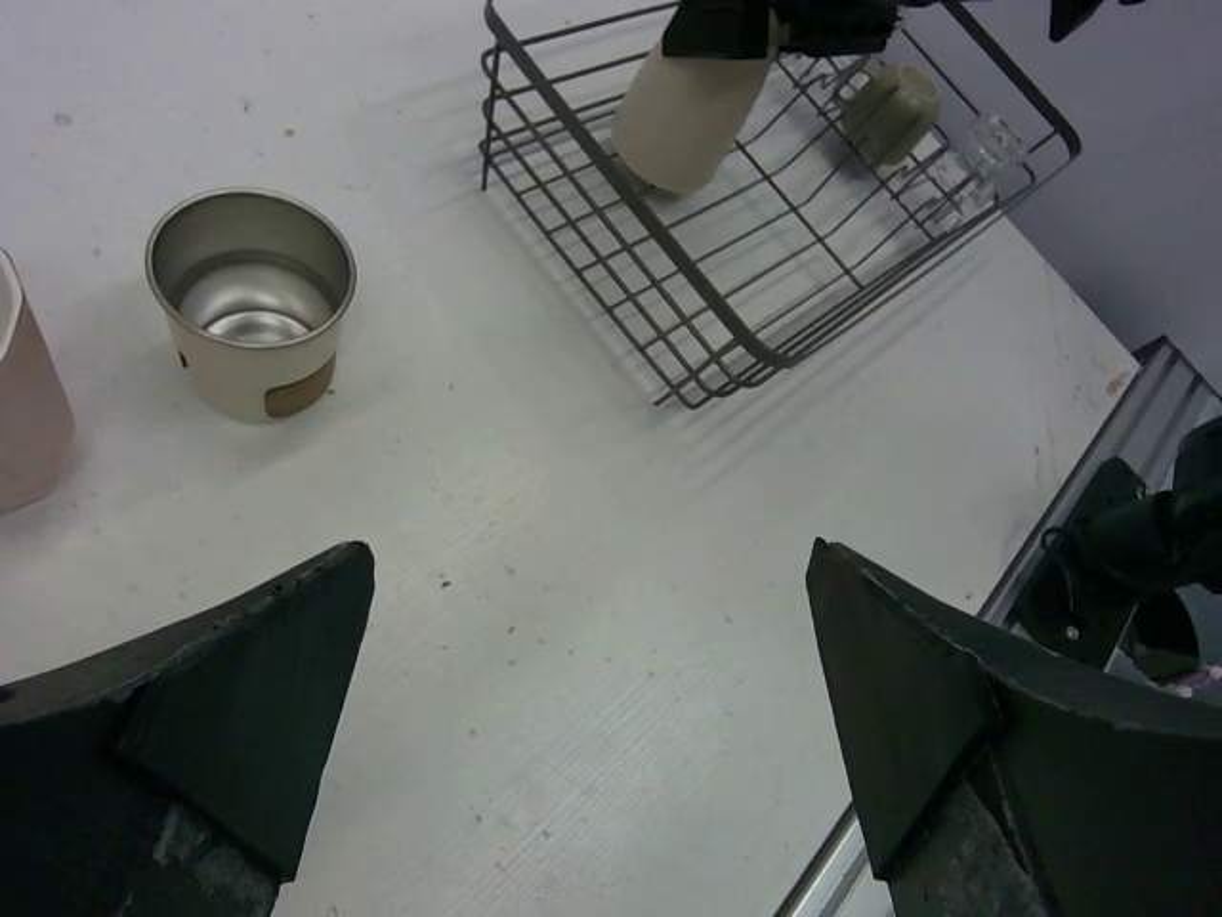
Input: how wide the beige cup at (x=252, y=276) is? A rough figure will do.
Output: Around 8 cm
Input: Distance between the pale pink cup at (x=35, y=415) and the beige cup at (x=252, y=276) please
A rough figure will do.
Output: Around 11 cm
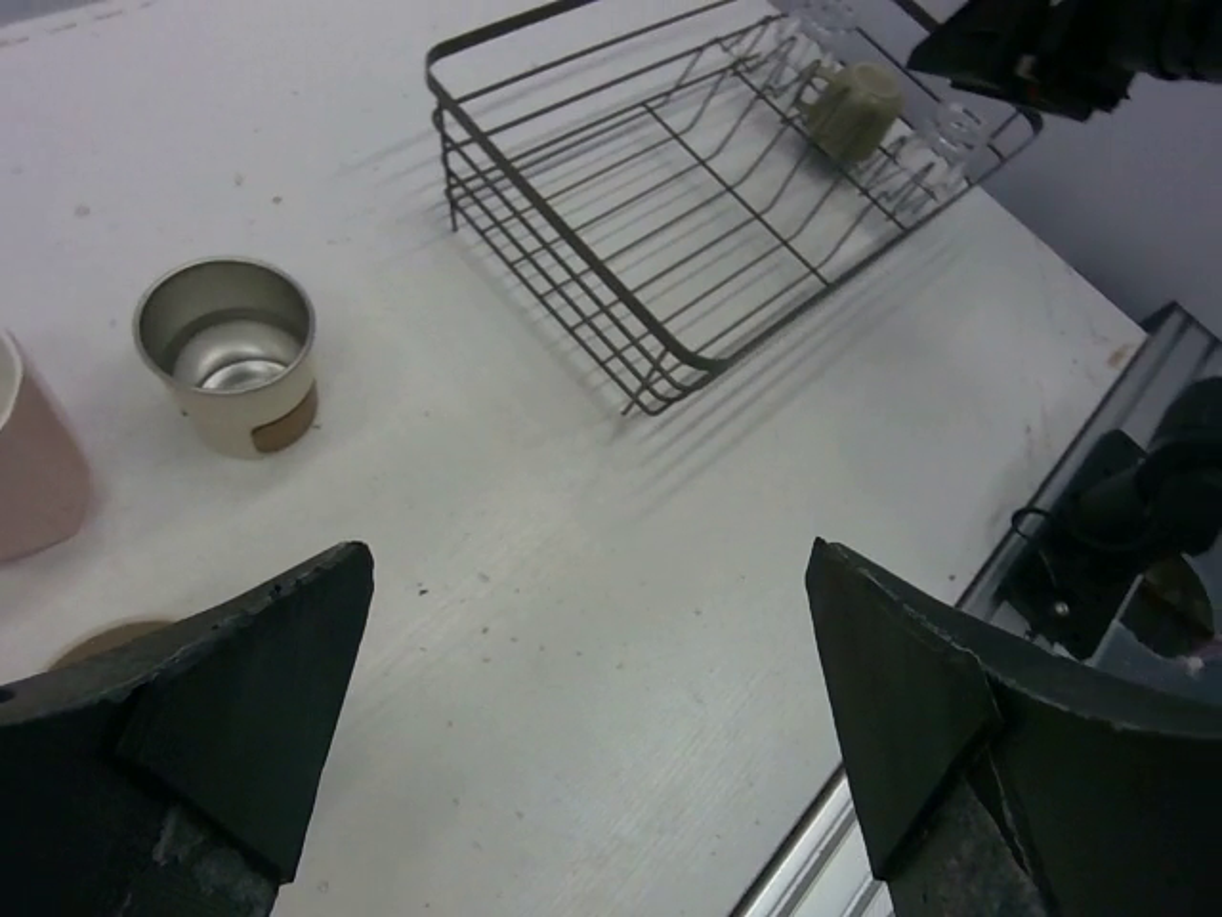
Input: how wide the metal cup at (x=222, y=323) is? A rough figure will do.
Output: Around 8 cm
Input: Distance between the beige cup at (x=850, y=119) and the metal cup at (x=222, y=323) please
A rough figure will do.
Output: Around 48 cm
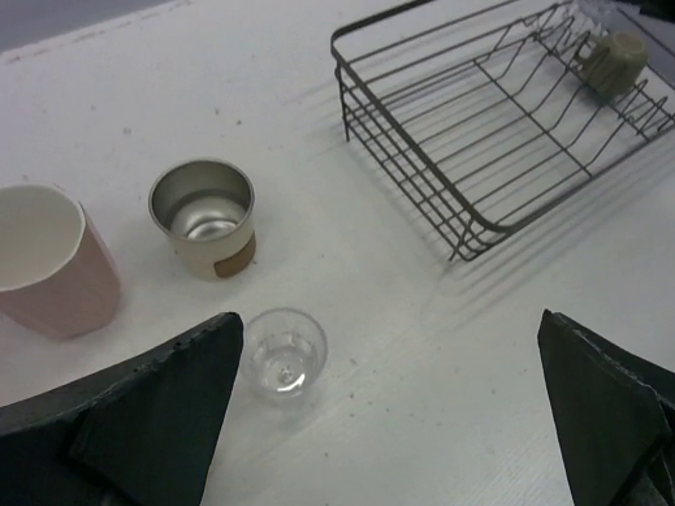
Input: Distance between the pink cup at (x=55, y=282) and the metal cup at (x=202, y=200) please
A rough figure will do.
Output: Around 14 cm
